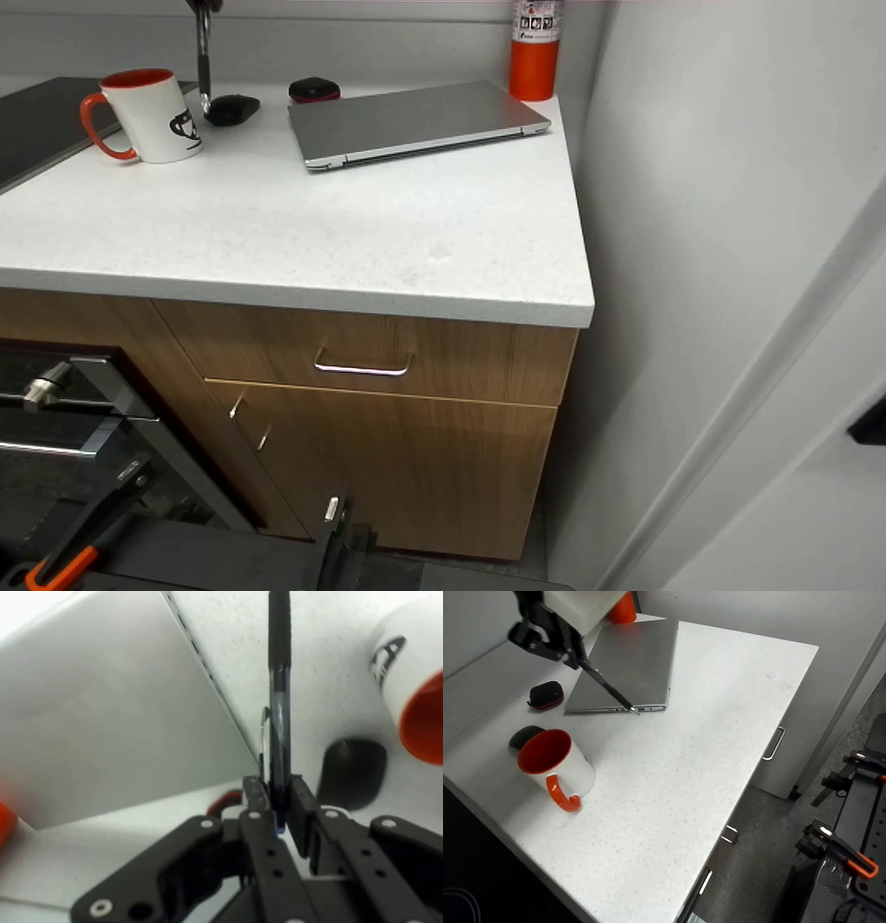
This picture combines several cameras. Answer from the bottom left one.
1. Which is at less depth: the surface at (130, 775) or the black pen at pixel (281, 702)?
The black pen at pixel (281, 702)
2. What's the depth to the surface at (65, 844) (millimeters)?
546 millimeters
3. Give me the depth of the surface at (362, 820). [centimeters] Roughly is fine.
44 centimeters
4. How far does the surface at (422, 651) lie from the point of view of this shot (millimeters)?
216 millimeters
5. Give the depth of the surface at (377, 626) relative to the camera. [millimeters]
278 millimeters
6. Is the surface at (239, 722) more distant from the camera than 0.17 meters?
Yep
